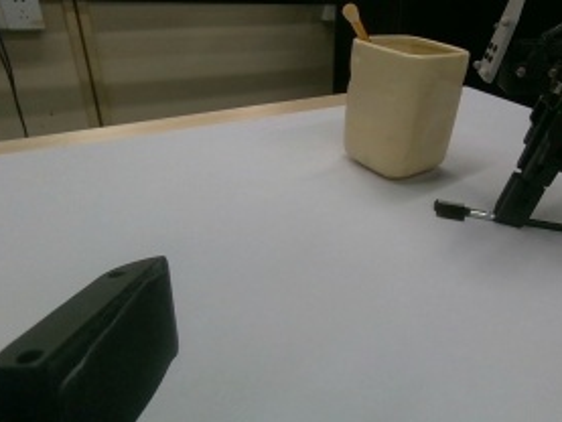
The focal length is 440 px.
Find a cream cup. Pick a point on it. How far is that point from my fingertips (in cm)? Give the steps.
Where the fingertips would meet: pixel (374, 273), depth ~ 11.4 cm
Cream cup: pixel (404, 100), depth ~ 36.0 cm
Ahead = object depth - fingertip depth = 36.0 - 11.4 = 24.6 cm
Right of the fingertips ~ 4.6 cm
Down from the fingertips ~ -12.5 cm
Distance = sqrt(ahead**2 + right**2 + down**2) = sqrt(24.6**2 + 4.6**2 + (-12.5)**2) = 28.0 cm
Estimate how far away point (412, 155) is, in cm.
39.3
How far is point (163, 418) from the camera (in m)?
0.188
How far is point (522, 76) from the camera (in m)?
0.284
